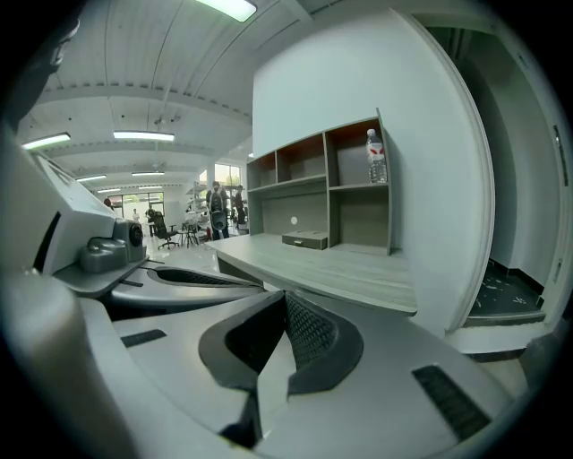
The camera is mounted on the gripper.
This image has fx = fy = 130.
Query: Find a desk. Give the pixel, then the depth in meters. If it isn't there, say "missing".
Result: x=332, y=269, 0.388 m
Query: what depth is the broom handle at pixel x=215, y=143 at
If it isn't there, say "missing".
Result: missing
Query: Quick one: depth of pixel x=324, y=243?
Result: 0.576 m
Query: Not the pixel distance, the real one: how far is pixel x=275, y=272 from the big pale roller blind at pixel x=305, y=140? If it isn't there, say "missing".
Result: missing
